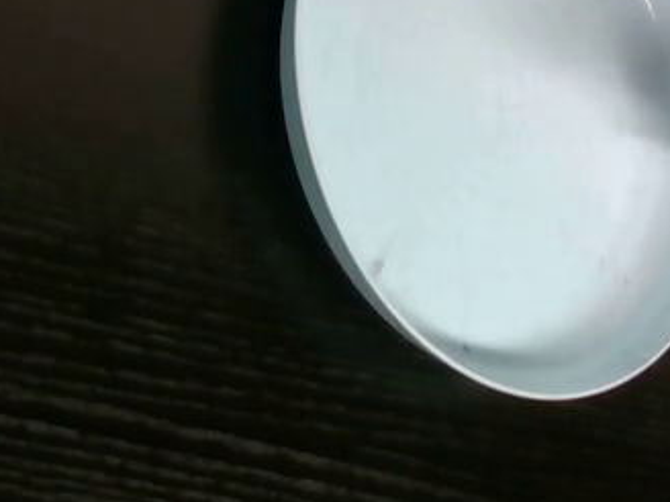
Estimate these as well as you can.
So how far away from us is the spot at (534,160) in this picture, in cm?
44.0 centimeters
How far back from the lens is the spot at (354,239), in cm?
38.5 centimeters
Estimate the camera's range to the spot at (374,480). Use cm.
37.4 centimeters
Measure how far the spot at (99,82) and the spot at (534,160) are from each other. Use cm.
16.7 centimeters
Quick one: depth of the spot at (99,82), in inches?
13.5 inches
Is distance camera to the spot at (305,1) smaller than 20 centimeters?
no
